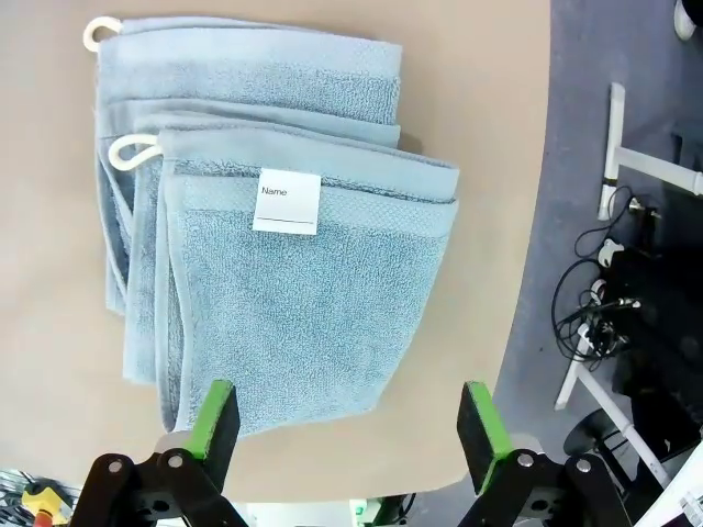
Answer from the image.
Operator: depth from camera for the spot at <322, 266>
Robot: About 21.8 cm.
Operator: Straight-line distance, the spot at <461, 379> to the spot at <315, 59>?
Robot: About 25.9 cm.
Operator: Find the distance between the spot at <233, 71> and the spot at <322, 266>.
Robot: About 11.7 cm.
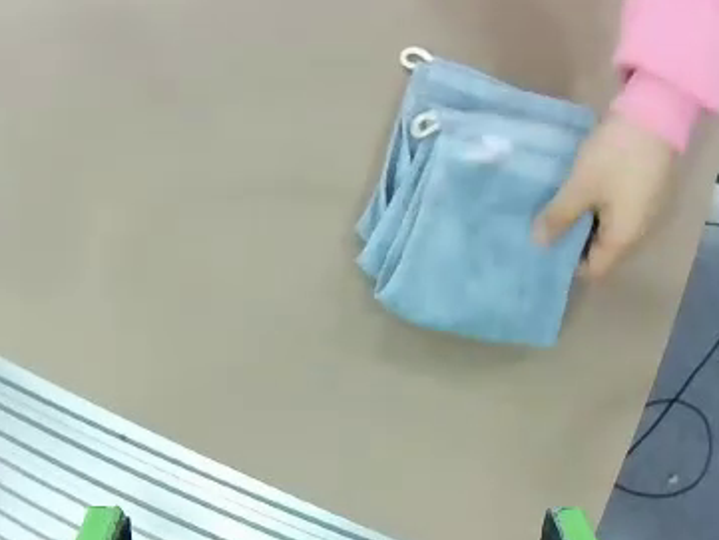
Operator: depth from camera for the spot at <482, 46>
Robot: About 66.0 cm.
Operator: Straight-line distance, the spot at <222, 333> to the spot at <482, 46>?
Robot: About 36.0 cm.
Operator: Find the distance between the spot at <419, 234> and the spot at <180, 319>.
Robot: About 23.0 cm.
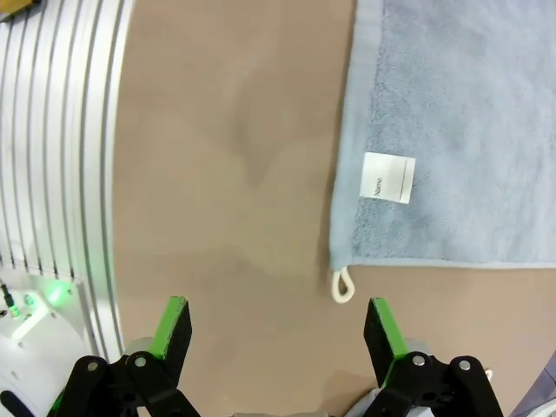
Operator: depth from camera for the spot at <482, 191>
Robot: About 21.7 cm.
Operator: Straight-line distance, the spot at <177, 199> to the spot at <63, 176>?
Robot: About 23.2 cm.
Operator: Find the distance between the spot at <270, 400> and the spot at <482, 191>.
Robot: About 26.8 cm.
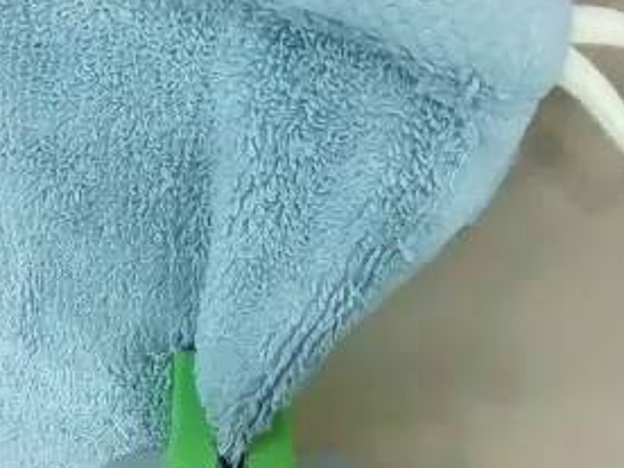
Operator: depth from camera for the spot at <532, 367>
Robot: About 16.1 cm.
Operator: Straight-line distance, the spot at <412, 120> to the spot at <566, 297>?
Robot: About 5.9 cm.
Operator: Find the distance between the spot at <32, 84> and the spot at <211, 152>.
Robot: About 3.0 cm.
